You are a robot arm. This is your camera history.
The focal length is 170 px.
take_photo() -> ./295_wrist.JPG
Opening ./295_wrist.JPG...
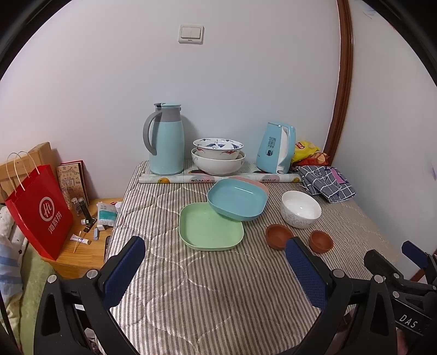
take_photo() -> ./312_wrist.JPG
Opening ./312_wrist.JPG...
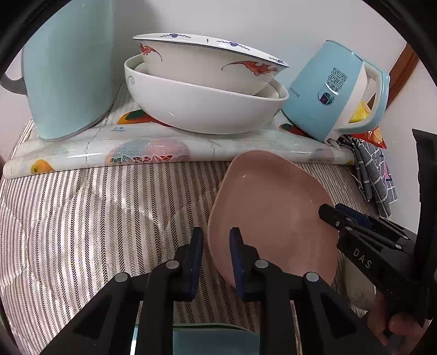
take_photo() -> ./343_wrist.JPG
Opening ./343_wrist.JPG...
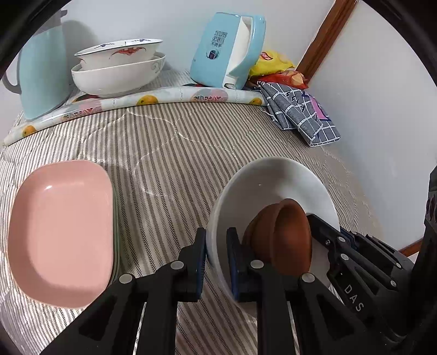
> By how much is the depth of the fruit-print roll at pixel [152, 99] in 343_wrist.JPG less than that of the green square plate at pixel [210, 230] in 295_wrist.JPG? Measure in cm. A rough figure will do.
13 cm.
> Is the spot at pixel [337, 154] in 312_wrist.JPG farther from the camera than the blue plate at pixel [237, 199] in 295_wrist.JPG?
No.
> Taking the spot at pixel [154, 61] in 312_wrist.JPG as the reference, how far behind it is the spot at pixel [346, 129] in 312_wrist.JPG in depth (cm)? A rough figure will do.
Approx. 10 cm.
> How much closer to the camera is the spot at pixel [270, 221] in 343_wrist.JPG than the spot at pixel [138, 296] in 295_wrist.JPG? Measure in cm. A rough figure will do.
12 cm.
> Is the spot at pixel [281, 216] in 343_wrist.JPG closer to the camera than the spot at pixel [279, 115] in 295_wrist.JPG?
Yes.
